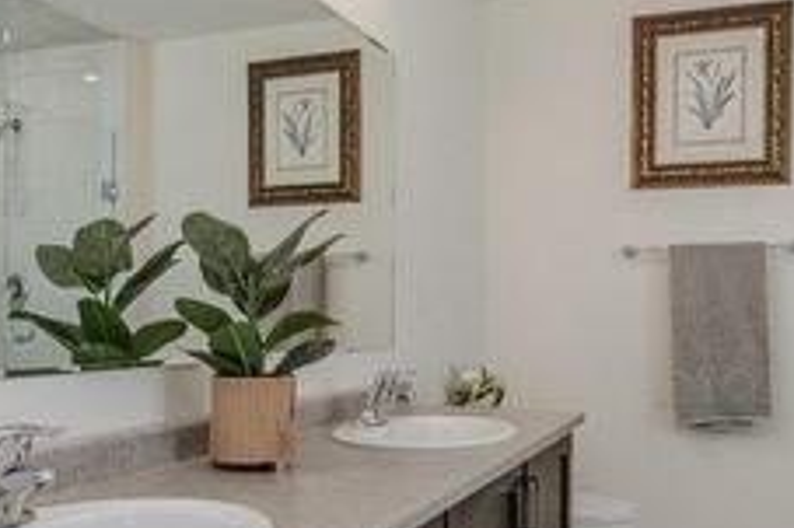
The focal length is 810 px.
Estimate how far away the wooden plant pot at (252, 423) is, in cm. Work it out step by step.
Endpoints: (252, 376), (252, 470)
Actual span ≈ 15.9 cm
Span in pixels = 470 - 376 = 94 px
Distance from the camera = focal length · actual span / span in pixels = 810 · 15.9 / 94 = 137.0 cm
